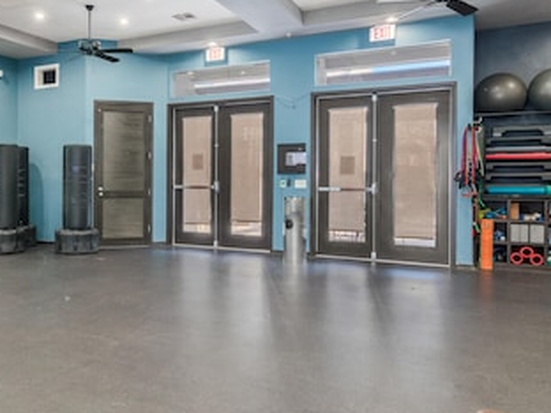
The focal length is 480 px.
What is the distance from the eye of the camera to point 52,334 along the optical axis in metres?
3.51

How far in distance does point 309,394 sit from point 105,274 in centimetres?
372

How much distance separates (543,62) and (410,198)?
106 inches

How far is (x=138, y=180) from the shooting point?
8.19 meters

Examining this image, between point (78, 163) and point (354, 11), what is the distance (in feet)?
15.4

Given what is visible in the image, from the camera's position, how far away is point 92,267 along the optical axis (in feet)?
20.3

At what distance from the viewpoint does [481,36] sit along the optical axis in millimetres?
7934

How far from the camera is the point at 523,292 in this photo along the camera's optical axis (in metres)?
5.98

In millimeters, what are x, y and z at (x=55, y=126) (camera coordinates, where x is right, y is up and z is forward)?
(-3906, 1423, 7816)

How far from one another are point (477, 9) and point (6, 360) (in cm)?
683

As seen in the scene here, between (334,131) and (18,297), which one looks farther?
(334,131)

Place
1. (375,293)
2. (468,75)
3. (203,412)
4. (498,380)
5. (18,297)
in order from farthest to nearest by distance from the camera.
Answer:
1. (468,75)
2. (375,293)
3. (18,297)
4. (498,380)
5. (203,412)

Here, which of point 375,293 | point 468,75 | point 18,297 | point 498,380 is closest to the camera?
point 498,380

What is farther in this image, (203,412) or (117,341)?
(117,341)

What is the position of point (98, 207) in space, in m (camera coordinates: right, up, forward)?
(-3.09, -0.02, 7.84)

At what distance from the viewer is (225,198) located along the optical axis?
8227 millimetres

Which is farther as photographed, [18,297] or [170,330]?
[18,297]

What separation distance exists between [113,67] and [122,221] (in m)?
2.71

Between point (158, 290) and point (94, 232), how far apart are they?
2.87 m

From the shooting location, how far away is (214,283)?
5597 mm

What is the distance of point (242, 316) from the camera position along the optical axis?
432 cm

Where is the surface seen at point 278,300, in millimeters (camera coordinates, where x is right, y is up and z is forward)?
(-29, -926, 4949)

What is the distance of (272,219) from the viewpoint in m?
8.01
